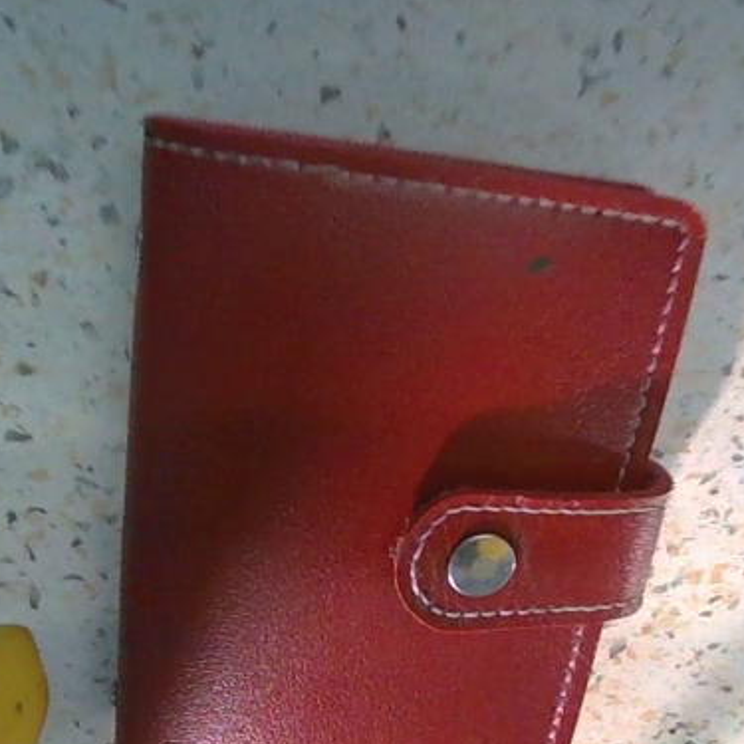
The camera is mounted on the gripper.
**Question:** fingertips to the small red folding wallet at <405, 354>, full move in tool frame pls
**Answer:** 0.3 centimeters left, 3.1 centimeters up, 2.4 centimeters forward

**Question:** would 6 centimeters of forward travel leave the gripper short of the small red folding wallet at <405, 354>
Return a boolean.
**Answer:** False

